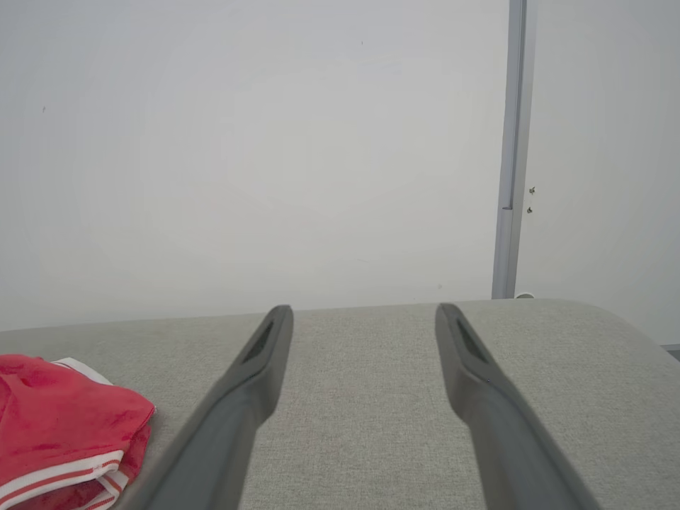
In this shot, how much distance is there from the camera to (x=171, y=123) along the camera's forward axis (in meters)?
0.63

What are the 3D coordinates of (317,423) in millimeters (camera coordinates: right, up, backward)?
(-20, -149, -298)

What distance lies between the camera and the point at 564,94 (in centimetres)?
63.7

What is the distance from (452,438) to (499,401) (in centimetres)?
23.8

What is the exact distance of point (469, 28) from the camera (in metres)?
0.56

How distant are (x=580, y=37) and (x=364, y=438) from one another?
74.5 centimetres

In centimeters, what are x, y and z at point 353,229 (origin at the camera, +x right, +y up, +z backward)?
(2.6, 4.8, -67.0)

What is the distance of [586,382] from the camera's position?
0.32 m

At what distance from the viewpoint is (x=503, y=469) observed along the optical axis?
5.9 cm

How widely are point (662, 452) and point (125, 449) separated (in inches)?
16.28

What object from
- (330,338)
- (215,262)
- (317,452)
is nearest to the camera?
(317,452)

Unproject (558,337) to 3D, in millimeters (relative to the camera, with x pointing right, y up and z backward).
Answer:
(263, -99, -400)

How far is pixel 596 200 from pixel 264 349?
0.82m

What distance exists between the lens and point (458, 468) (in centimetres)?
24.5

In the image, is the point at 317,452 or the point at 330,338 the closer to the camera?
the point at 317,452

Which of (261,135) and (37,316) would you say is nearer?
(261,135)

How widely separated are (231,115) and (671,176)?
85.5 cm

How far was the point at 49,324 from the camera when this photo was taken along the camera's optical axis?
0.78 metres

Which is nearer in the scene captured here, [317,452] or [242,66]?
[317,452]

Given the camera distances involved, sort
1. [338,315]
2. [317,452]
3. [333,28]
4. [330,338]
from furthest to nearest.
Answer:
[333,28] → [338,315] → [330,338] → [317,452]

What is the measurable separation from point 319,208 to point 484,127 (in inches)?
12.58

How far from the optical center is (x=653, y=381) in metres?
0.32

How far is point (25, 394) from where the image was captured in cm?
24.3
